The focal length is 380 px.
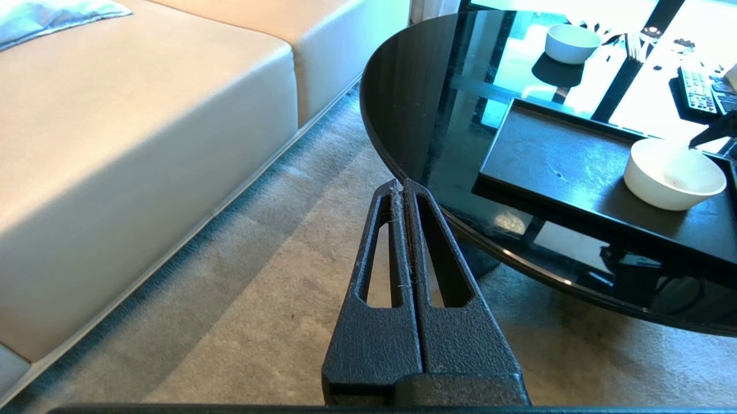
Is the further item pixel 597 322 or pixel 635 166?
pixel 597 322

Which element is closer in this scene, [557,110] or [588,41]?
[557,110]

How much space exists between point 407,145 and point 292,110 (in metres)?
0.561

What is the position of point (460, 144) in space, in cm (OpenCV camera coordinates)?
(15.1, -11.7, 61.7)

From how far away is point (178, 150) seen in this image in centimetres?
69.4

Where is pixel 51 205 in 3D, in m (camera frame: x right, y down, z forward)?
(-0.446, -0.014, 0.522)

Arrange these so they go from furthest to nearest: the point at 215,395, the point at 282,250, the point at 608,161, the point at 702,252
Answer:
the point at 282,250 > the point at 215,395 > the point at 608,161 > the point at 702,252

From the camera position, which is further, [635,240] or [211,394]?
[211,394]

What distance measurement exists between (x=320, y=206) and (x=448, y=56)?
52.7 centimetres

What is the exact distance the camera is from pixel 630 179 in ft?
1.767

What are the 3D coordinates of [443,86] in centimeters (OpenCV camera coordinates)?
(14.6, -25.4, 73.7)

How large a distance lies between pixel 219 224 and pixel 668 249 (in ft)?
3.207

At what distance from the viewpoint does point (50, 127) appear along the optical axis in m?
0.597

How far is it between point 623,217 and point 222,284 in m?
0.829

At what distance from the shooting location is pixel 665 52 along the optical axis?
0.897 metres

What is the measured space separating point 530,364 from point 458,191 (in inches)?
19.59

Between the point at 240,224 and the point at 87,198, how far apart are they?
482 mm

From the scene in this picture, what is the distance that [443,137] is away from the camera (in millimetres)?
627

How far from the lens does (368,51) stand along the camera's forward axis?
1.356 m

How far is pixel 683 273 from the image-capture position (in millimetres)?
461

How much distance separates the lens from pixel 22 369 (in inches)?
24.21

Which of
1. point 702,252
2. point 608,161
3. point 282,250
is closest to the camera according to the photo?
point 702,252

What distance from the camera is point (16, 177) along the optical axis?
1.719 feet
